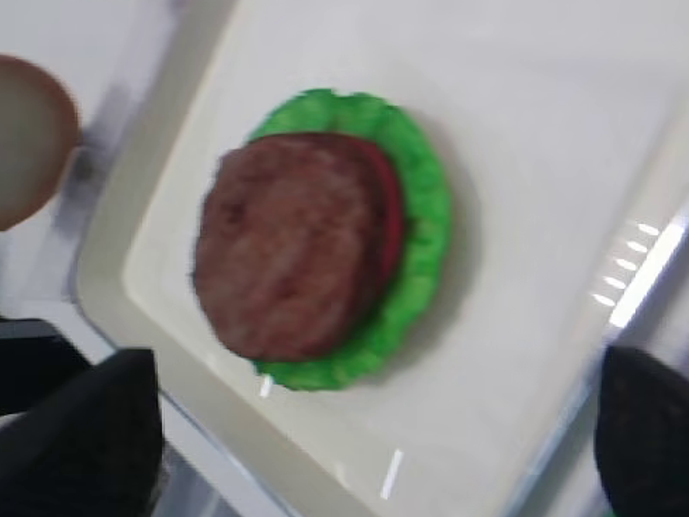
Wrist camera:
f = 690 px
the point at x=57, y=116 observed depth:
0.36 m
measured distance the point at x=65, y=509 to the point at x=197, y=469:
0.26 m
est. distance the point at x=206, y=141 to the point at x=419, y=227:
0.14 m
